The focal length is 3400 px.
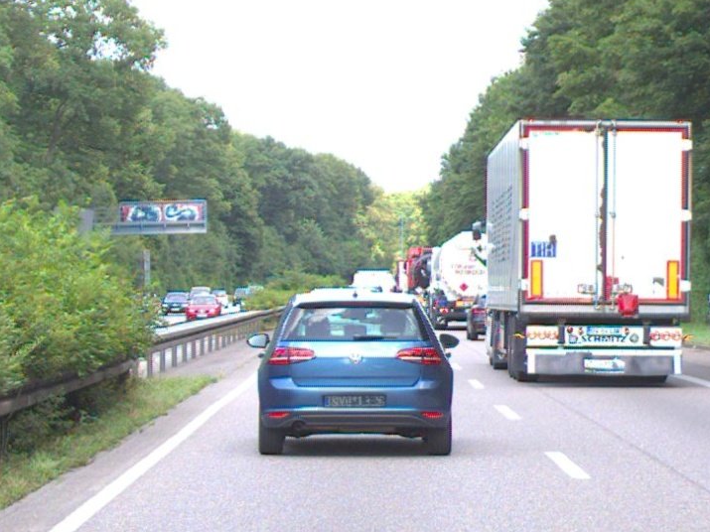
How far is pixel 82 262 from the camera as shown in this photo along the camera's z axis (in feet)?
109

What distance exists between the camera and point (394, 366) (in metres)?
28.8

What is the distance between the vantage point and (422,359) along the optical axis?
28.8 meters

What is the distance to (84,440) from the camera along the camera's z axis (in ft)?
99.3

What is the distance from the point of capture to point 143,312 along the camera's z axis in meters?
34.1

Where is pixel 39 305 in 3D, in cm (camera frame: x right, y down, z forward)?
(-257, 31, 2767)

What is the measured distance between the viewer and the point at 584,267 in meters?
50.2

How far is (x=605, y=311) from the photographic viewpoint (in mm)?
50597

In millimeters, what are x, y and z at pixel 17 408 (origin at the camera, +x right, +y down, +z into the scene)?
(-2593, 1084, 26170)

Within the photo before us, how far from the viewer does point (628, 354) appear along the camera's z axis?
164 ft

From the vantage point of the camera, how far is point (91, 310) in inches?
1212

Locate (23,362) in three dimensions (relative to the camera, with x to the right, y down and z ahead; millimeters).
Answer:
(-2469, 718, 25350)
